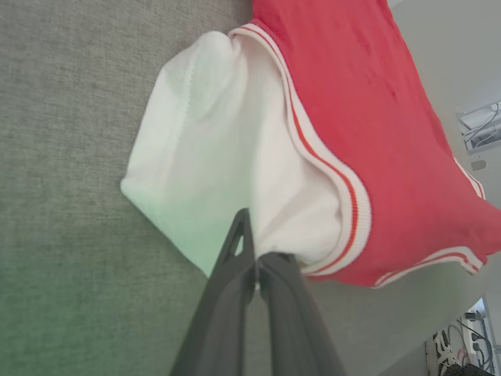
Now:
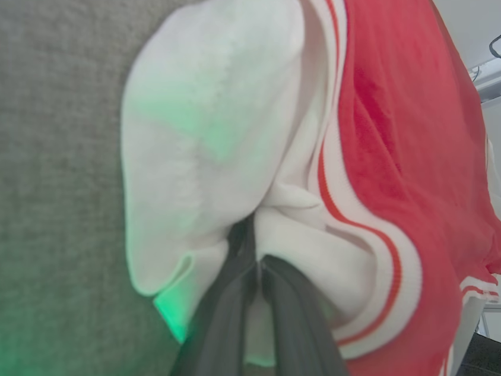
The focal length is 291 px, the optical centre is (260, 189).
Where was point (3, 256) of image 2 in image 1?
[101, 141]
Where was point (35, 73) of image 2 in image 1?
[118, 79]
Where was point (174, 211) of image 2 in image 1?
[169, 142]
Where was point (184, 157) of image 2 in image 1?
[175, 119]
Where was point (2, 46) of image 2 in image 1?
[108, 68]
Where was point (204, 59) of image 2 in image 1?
[187, 78]
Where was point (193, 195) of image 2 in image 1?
[178, 137]
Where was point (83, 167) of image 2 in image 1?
[132, 116]
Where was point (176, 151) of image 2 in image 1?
[171, 116]
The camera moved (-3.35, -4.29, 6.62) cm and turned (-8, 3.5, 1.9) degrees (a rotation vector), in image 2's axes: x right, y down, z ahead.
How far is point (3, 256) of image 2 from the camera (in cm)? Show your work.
Same point in image 1: (101, 141)
Lens distortion: too large to triangulate
Depth by eye ≈ 4.2 cm
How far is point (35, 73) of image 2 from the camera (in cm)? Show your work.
Same point in image 1: (118, 79)
Lens distortion: too large to triangulate
Depth by eye ≈ 4.7 cm
